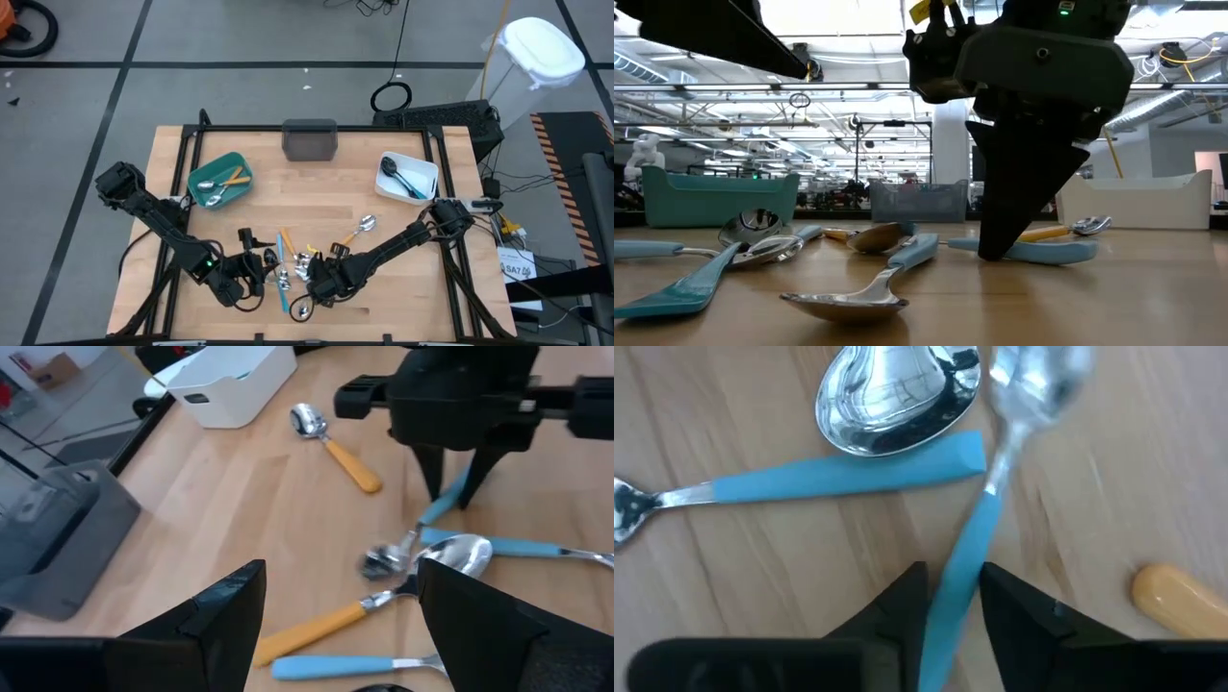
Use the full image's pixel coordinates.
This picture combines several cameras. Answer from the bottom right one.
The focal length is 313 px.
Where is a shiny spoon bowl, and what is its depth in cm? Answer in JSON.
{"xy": [897, 394], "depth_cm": 8.7}
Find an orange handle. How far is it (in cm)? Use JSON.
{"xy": [1180, 598], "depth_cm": 9.6}
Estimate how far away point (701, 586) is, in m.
0.086
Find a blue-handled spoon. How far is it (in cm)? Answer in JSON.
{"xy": [974, 554], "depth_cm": 9.2}
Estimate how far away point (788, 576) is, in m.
0.088
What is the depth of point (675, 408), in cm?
8.3
